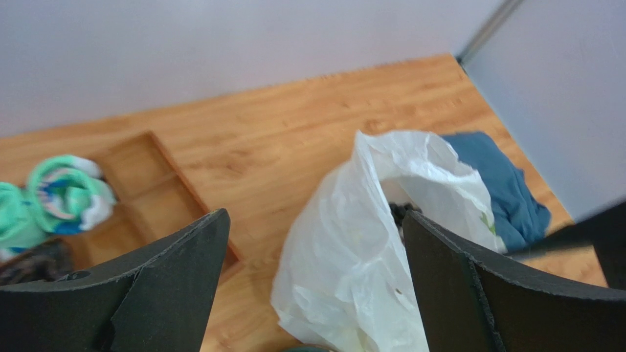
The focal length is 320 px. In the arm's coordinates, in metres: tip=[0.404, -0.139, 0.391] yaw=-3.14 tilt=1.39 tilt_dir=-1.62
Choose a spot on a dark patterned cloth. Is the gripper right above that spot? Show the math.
Dark patterned cloth: at (44, 263)
Spot straight below the gripper: (255, 310)
Error right in the picture: about -0.258 m
Error up in the picture: about 0.034 m
Picture right, in the arm's axes = (cos(yaw), sin(yaw)) = (cos(-3.14), sin(-3.14)) = (-1.000, -0.002)
Picture up, in the arm's axes = (-sin(yaw), cos(yaw)) = (0.002, -1.000)
Move = error right * picture right + error up * picture up = -0.258 * (-1.000, -0.002) + 0.034 * (0.002, -1.000) = (0.258, -0.033) m
Target = tip + move = (0.404, -0.139) + (0.258, -0.033) = (0.662, -0.172) m
Distance to move = sqrt(0.258^2 + (-0.033)^2) = 0.260 m
Lined up (within 0.02 m)? 0.260 >= 0.02, so no
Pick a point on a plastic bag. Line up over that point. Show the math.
Plastic bag: at (333, 237)
Spot straight below the gripper: (255, 310)
Error right in the picture: about 0.074 m
Error up in the picture: about 0.067 m
Picture right, in the arm's axes = (cos(yaw), sin(yaw)) = (cos(-3.14), sin(-3.14)) = (-1.000, -0.002)
Picture up, in the arm's axes = (-sin(yaw), cos(yaw)) = (0.002, -1.000)
Move = error right * picture right + error up * picture up = 0.074 * (-1.000, -0.002) + 0.067 * (0.002, -1.000) = (-0.074, -0.067) m
Target = tip + move = (0.404, -0.139) + (-0.074, -0.067) = (0.330, -0.206) m
Distance to move = sqrt((-0.074)^2 + (-0.067)^2) = 0.100 m
Lined up before moving (within 0.02 m)? 0.100 >= 0.02, so no
